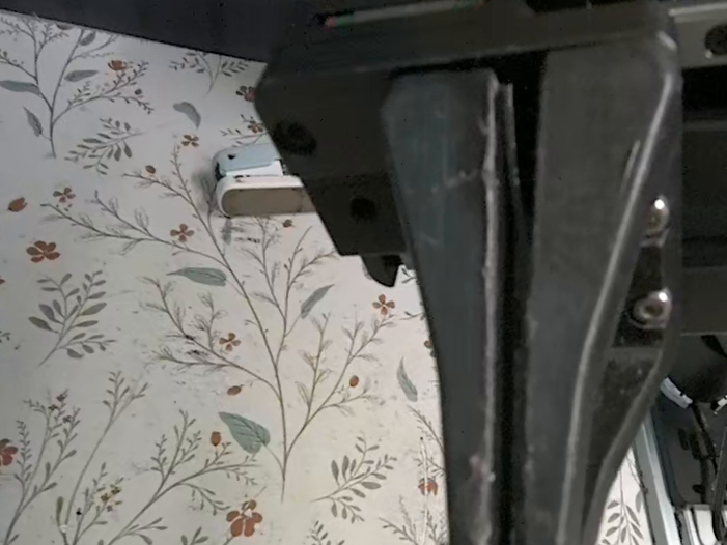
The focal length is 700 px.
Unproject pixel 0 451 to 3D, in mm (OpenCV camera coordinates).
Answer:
(-183, 90, 411)

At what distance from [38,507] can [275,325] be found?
0.157 meters

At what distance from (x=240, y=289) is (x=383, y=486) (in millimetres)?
158

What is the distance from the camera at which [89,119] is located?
0.562 meters

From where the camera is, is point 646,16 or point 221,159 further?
point 221,159

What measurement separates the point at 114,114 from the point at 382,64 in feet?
1.593

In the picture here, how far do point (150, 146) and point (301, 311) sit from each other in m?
0.167

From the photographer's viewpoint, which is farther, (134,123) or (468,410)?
(134,123)

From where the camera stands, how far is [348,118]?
13.0 centimetres

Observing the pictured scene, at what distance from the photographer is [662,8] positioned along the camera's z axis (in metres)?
0.107

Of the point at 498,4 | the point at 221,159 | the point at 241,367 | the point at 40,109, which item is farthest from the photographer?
the point at 40,109

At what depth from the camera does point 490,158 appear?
108 mm

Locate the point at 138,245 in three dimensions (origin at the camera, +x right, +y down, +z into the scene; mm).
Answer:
(-138, -14, 502)

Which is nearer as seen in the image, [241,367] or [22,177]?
[241,367]

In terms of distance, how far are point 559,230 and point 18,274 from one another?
0.443 meters

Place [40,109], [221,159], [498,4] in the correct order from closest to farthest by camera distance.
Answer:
[498,4] < [221,159] < [40,109]

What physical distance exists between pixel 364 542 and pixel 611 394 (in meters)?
0.306

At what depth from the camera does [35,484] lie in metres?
0.401

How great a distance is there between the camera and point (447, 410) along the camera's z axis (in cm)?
9.6

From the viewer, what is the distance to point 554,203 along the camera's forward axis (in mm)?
101

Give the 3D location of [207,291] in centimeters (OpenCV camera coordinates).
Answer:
(-9.4, 1.4, 48.6)

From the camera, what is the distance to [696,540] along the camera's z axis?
1.358 ft

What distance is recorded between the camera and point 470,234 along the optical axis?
0.104m
